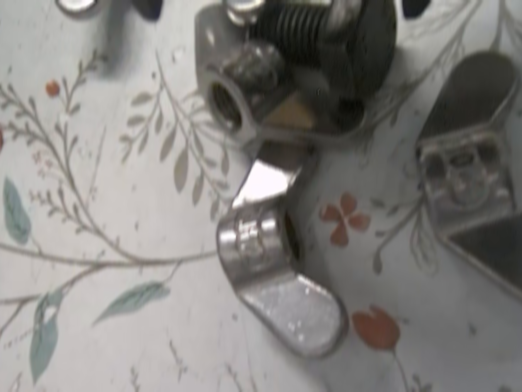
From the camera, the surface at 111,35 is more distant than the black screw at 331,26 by 5 centimeters.
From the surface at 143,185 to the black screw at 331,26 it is 7 centimeters.
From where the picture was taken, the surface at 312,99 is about 12 centimeters away.
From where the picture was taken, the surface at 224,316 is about 13 centimeters away.
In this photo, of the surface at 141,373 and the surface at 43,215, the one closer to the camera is the surface at 141,373.
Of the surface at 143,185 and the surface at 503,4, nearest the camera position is the surface at 503,4.
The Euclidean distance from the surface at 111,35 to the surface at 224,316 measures 9 centimeters.
